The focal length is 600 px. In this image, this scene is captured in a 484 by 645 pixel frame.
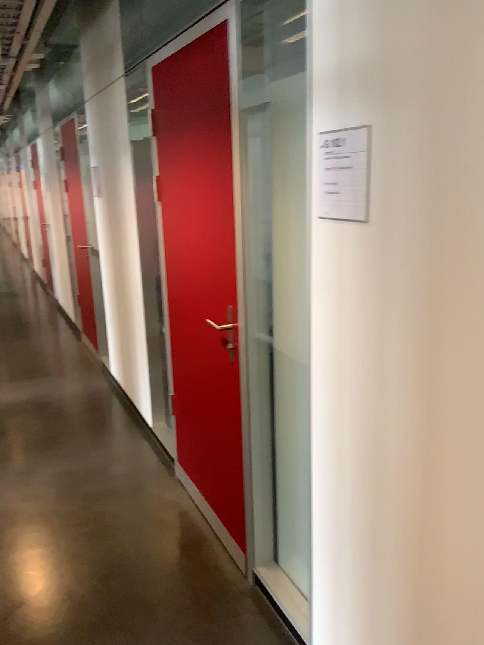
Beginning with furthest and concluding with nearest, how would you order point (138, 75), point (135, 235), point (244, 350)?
point (135, 235)
point (138, 75)
point (244, 350)

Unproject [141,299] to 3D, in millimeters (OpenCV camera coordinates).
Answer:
(-631, -142, 3742)

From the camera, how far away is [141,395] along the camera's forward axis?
399 centimetres

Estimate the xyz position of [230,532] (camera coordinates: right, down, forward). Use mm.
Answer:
(-49, 925, 2628)

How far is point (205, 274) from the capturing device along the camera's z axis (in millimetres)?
2486

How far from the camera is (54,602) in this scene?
2.32 meters

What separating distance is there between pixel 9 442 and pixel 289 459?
2.29 meters

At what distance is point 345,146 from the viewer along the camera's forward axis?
143 cm

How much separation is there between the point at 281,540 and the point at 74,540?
101cm

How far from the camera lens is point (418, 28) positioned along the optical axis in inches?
45.9

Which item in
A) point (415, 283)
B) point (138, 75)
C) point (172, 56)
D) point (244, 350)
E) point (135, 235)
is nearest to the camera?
point (415, 283)

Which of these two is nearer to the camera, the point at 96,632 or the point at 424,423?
the point at 424,423

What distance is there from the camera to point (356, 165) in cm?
140

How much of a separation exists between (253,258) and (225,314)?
1.10 feet

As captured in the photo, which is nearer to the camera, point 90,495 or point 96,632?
point 96,632

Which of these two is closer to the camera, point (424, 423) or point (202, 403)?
point (424, 423)

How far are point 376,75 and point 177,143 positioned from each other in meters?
1.48

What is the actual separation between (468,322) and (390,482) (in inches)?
19.6

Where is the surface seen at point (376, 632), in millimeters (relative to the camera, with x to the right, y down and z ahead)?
(352, 814, 1565)

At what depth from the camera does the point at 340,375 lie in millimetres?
1605

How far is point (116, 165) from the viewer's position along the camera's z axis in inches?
147

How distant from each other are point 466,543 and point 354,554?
492mm

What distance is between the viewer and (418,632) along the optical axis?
55.1 inches
